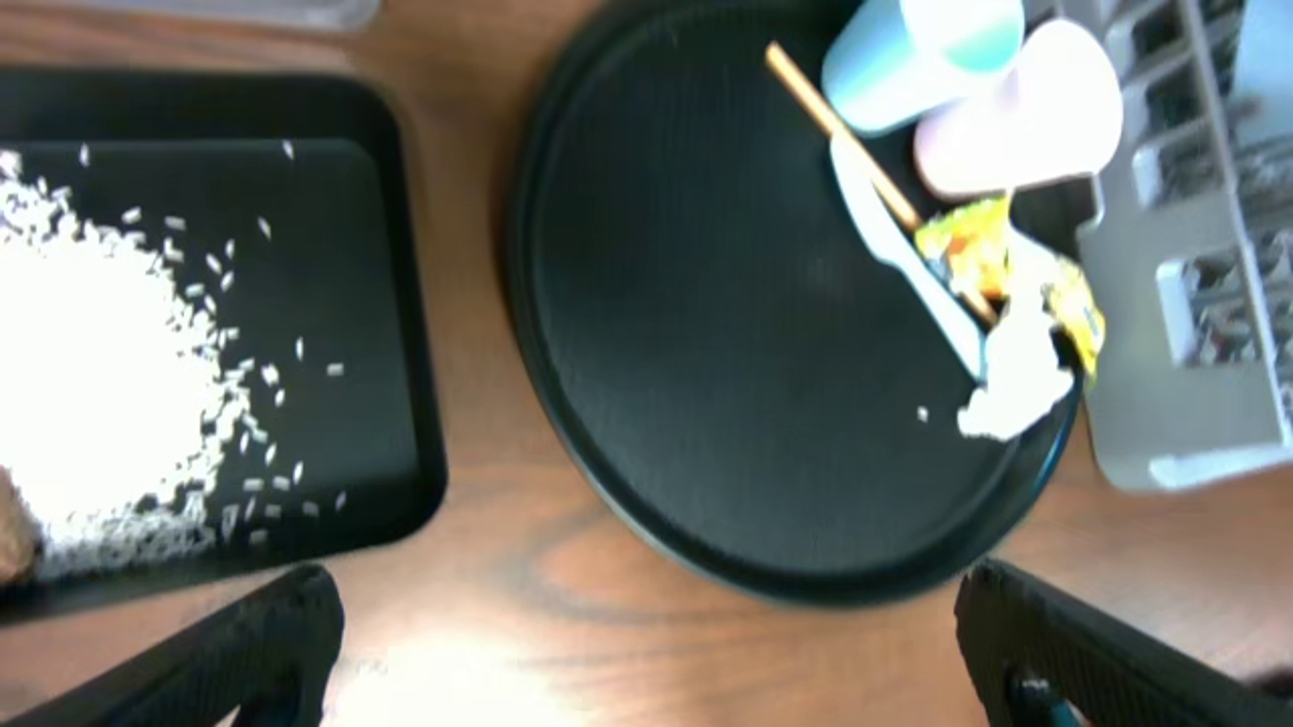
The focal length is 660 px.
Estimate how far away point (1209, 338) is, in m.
0.369
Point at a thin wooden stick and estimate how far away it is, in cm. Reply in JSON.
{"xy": [782, 67], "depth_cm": 37.1}
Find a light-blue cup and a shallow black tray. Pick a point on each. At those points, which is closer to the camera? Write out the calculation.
Light-blue cup: pixel (922, 51), depth ≈ 30.7 cm
Shallow black tray: pixel (738, 356), depth ≈ 34.2 cm
Compare the depths: 30.7 < 34.2
Closer: light-blue cup
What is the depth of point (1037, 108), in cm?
35.2
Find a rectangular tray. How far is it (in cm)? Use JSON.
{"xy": [186, 132], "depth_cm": 26.5}
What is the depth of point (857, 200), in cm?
37.5
